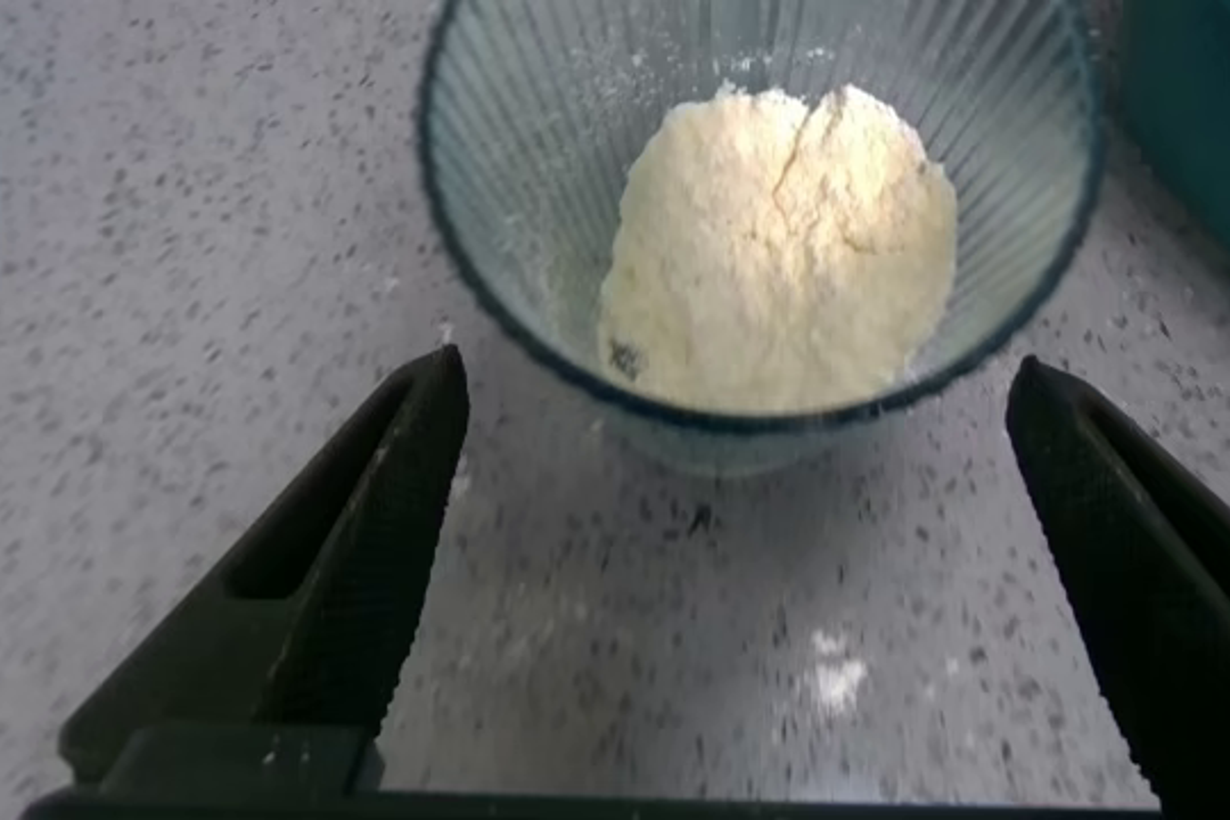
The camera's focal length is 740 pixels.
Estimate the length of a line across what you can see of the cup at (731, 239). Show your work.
Actual span ~ 7.5 cm
Opposite edges: (443, 239), (1083, 239)
Apparent span = 1083 - 443 = 640 px
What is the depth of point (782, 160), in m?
0.130
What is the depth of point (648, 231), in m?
0.134
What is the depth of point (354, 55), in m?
0.217
